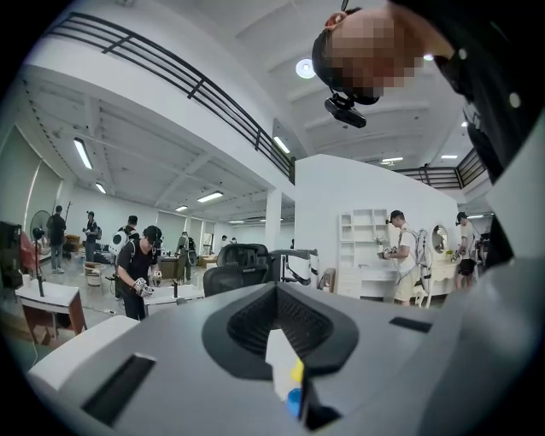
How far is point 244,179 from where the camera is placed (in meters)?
2.889

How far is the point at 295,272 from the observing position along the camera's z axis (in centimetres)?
169.8

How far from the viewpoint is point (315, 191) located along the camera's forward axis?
3.072 m

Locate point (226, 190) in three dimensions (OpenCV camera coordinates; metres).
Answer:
(-1.230, -0.752, 3.313)

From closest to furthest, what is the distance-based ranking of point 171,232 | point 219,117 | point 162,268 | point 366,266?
point 219,117, point 366,266, point 162,268, point 171,232

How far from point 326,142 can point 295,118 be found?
213.6cm

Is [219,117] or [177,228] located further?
[177,228]

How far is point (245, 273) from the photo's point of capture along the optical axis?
772mm

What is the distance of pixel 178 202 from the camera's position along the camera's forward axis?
434.3 cm

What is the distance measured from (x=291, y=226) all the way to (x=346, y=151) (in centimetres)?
475.9

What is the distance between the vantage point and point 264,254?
5.782 feet

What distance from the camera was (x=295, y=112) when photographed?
4.196 meters

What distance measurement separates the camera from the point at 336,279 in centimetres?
218.9

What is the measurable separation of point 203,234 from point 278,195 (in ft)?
12.771

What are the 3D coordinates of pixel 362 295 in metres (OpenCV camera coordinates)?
(1.657, 1.418, 1.863)

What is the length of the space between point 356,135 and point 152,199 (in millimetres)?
8973

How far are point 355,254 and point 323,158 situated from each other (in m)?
2.492

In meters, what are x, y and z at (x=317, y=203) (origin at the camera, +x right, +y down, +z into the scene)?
(1.076, -0.360, 2.980)

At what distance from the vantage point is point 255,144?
2403 millimetres

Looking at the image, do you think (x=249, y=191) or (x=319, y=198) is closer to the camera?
(x=319, y=198)

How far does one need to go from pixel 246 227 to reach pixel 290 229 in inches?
75.86

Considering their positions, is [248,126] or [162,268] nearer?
[248,126]

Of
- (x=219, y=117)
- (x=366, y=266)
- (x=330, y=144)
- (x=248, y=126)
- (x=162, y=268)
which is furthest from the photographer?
(x=330, y=144)
